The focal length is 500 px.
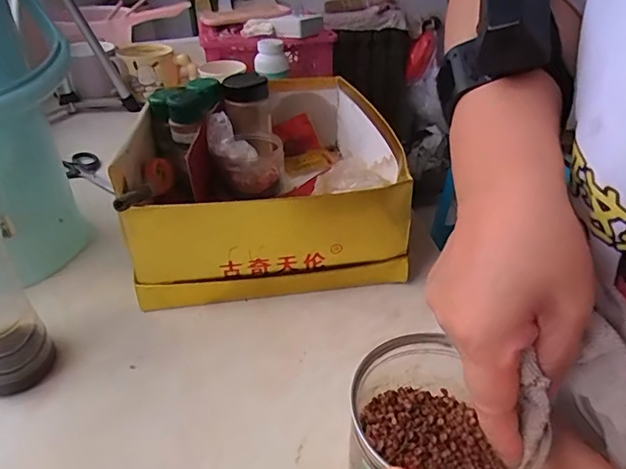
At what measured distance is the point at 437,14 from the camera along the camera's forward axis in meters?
1.837

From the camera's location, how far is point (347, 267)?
43.2 cm

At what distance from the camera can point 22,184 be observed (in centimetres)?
41.8

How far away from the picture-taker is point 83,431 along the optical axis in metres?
0.338

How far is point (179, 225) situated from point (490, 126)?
23.9 centimetres

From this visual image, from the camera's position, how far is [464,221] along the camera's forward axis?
0.260m

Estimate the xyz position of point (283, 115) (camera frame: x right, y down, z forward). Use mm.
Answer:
(-39, -159, 660)

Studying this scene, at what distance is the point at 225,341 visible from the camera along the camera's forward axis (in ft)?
1.325

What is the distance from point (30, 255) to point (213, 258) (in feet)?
0.587

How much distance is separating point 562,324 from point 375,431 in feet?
0.405

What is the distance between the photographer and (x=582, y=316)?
229mm

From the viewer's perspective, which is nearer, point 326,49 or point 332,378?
point 332,378

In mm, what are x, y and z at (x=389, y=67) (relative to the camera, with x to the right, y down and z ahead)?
(298, -646, 1913)

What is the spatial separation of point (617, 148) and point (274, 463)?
0.858ft

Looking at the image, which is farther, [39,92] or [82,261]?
[82,261]

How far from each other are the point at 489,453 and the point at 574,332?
0.349 ft

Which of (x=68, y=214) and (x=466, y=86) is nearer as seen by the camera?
(x=466, y=86)

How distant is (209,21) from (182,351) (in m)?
0.636

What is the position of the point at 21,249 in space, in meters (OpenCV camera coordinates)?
(-0.260, 0.013, 0.442)

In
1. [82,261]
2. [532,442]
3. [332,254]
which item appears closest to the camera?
[532,442]

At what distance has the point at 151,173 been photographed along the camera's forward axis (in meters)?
0.473

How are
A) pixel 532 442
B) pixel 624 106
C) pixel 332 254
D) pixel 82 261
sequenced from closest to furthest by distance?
pixel 624 106, pixel 532 442, pixel 332 254, pixel 82 261

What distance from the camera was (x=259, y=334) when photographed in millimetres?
407
